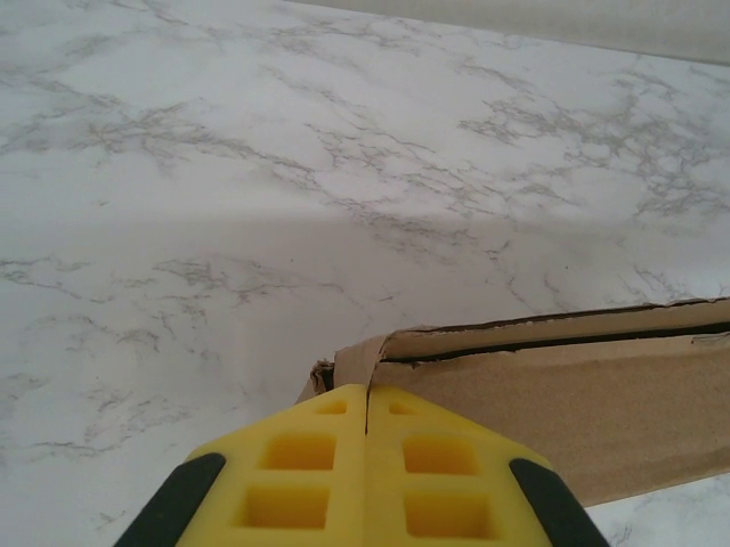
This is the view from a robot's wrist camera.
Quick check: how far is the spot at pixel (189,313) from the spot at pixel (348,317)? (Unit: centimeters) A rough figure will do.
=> Straight line: 11cm.
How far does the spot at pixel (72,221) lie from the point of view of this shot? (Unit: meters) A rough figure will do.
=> It's 0.31m away.
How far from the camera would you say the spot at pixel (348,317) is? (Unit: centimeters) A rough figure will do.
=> The spot at pixel (348,317) sits about 32cm away.
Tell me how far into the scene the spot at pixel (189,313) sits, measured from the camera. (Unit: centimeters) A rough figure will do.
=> About 30cm.
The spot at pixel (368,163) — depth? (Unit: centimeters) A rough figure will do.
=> Depth: 40cm.
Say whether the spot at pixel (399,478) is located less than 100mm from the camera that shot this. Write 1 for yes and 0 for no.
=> 1
